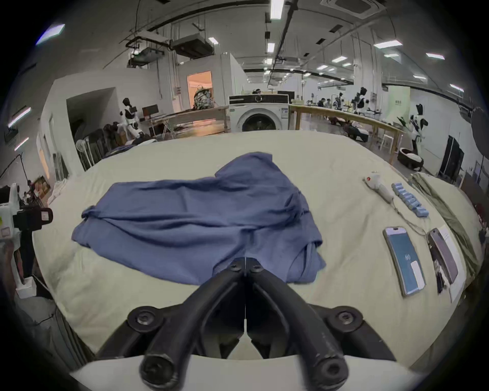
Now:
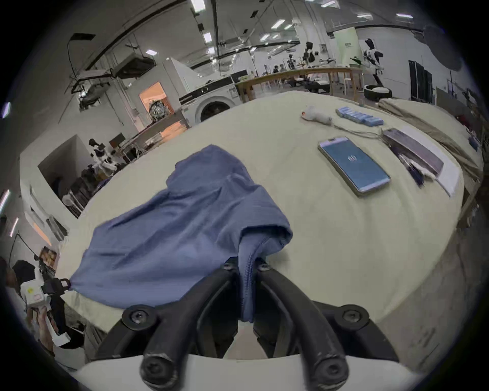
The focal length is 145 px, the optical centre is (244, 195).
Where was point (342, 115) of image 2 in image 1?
[397, 193]
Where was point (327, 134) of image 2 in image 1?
[387, 214]
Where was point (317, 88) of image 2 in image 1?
[355, 135]
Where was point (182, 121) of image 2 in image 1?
[221, 119]
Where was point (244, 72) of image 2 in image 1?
[292, 93]
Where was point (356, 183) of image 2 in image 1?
[406, 285]
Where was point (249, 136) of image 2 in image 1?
[313, 181]
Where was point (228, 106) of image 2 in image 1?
[274, 124]
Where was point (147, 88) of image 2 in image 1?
[197, 73]
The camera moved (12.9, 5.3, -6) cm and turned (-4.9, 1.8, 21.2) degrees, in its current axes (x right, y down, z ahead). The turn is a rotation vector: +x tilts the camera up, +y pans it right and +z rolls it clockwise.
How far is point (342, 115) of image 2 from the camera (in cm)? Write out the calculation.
In image 1: (397, 193)
Lens distortion: too large to triangulate
Depth ≈ 35.5 cm
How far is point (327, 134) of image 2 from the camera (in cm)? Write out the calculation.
In image 1: (387, 214)
Lens distortion: too large to triangulate
Depth ≈ 30.0 cm
